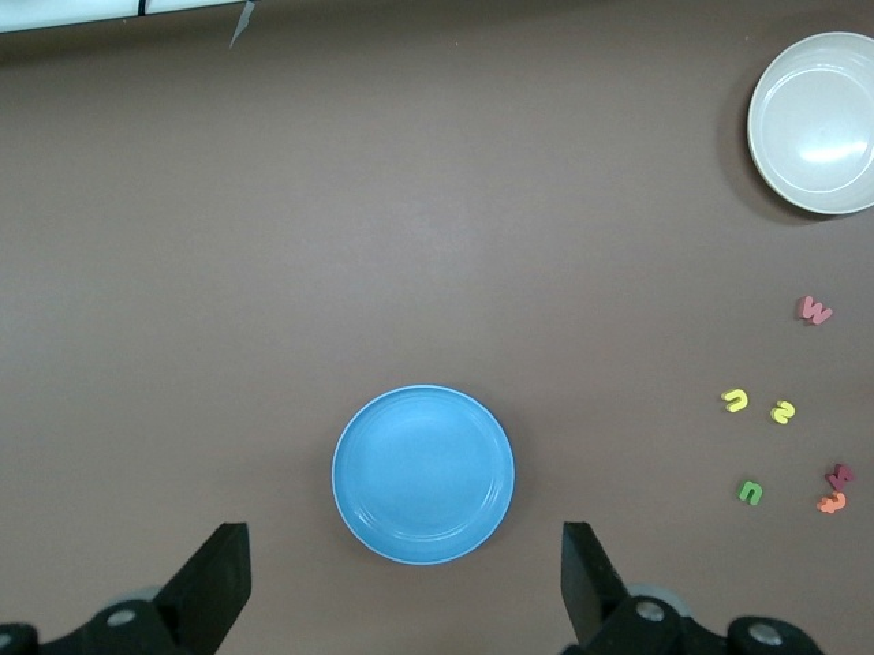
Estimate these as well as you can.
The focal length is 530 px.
Can I get the width of the blue plate? Report lengths in inches.
7.8
What's the depth of the blue plate in this frame? Report lengths in inches.
23.3
